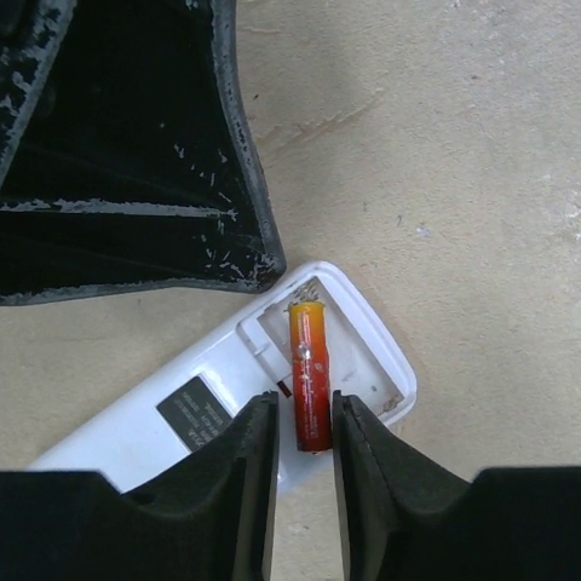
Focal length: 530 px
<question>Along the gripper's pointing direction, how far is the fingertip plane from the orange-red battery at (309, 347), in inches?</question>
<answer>0.3 in</answer>
